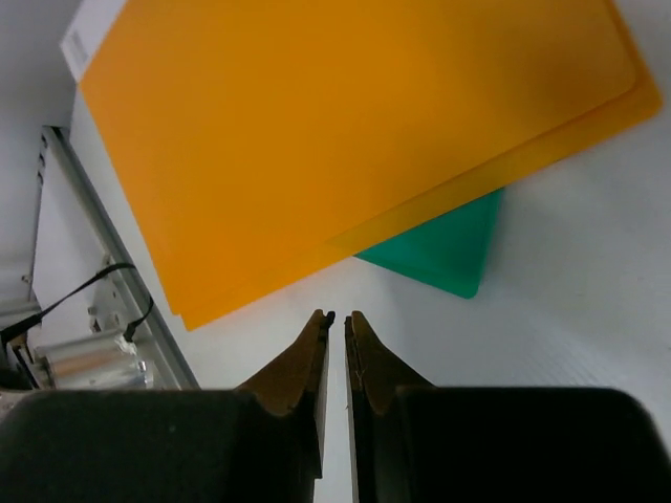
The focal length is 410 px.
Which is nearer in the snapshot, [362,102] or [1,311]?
[362,102]

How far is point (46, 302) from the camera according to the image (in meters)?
0.616

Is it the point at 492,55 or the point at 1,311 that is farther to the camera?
the point at 1,311

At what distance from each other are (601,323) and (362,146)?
0.119 meters

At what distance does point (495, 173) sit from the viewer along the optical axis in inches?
6.26

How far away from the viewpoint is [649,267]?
13.3cm

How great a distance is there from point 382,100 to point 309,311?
0.126 metres

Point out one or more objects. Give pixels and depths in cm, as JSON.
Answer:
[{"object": "green folder", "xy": [446, 249], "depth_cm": 17.7}, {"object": "side rail", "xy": [100, 236], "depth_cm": 43.4}, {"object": "desk", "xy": [556, 314], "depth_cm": 15.4}]

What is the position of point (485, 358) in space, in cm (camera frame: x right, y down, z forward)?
(6.2, 4.5, 17.5)

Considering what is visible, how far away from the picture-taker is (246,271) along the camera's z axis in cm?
25.7

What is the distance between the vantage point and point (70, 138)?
478mm

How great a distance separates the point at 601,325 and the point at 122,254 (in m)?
0.421

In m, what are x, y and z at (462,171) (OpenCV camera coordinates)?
(0.049, -0.033, 0.165)

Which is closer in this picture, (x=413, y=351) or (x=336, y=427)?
(x=413, y=351)

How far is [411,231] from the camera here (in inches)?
7.20

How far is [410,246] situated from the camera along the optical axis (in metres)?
0.185

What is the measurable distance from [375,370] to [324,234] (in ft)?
0.422

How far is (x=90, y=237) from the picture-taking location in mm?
452
